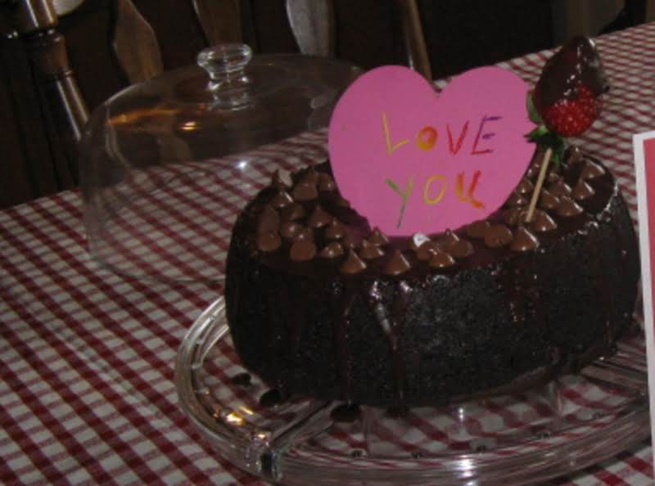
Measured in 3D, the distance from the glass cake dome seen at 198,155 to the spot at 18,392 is 1 ft.
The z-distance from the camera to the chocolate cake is 4 ft.
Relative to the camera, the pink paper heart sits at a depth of 4 ft.
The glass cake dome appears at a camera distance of 5 ft.
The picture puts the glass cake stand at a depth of 4 ft.
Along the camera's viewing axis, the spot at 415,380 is 4 ft out.
